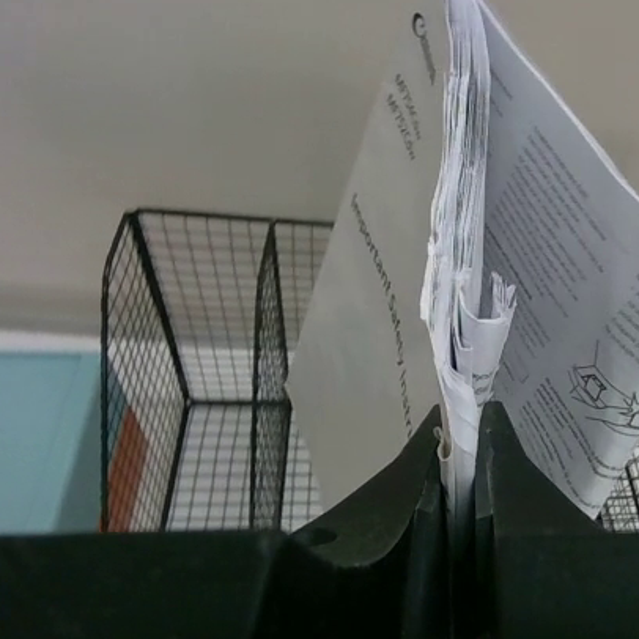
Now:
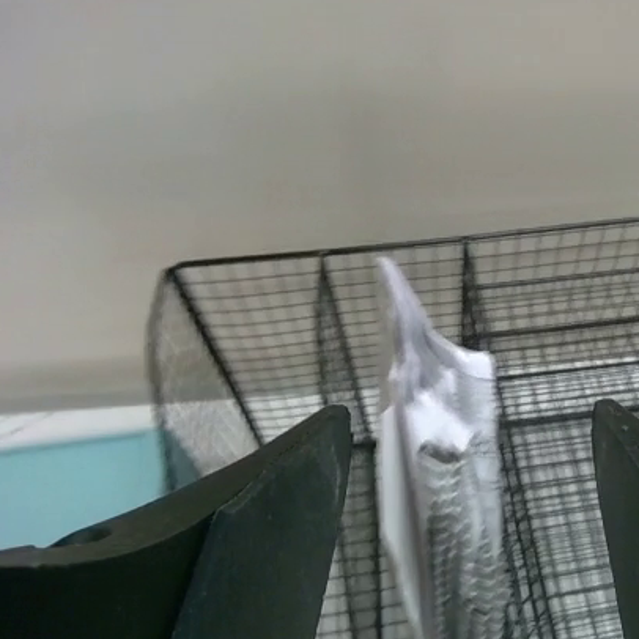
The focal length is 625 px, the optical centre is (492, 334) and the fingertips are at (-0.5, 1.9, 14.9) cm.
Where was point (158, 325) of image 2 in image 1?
[113, 261]
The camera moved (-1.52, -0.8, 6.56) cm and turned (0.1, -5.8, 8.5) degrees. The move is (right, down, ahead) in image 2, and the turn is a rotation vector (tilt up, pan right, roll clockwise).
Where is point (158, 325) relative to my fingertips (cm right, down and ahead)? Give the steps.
Match in image 1: (113, 261)
Lens distortion: small
Without the rotation = (113, 261) rotated by (-0.1, 5.8, -8.5) degrees = (189, 315)
Parallax in x = 189 − 158 = 31 px
Pixels from centre = 189 − 492 = -303 px
Depth = (focal length × move right − pixels from centre × move ahead) ÷ parallax = (625 × (-1.52) − (-303) × 6.56) ÷ 31 = (-950 − (-1987.68)) ÷ 31 = 1037.68 ÷ 31 = 33.5 cm
Right of the camera ≈ -18.1 cm
Down from the camera ≈ -0.5 cm
Offset = (right, down, depth) − fingertips = (-18.1, -0.5, 33.5) − (-0.5, 1.9, 14.9) = (-17.6, -2.4, 18.6) cm
Between the fingers? no
